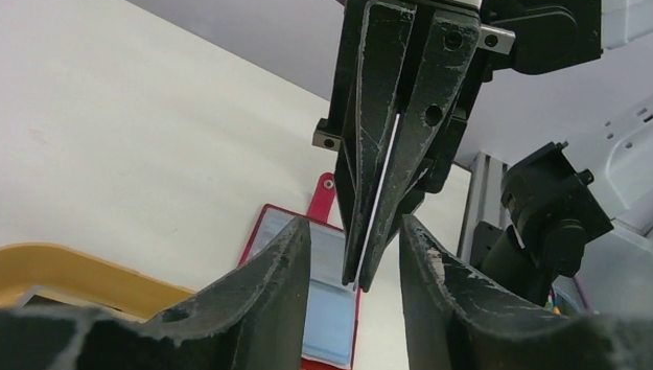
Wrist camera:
depth of the spot at (x=260, y=158)
Answer: Roughly 19.6in from the viewpoint.
What distance is the spot at (x=161, y=283) from the camera at?
Answer: About 11.3in from the camera.
From where this photo was taken, how far away is the spot at (x=433, y=306)?
Answer: Close to 3.3in.
Estimate the distance between the camera and the spot at (x=294, y=279).
Answer: Estimated at 4.4in.
Going by depth from the camera, is the spot at (x=156, y=142) the nearer one relative to the spot at (x=428, y=24)? (yes/no)
Answer: no
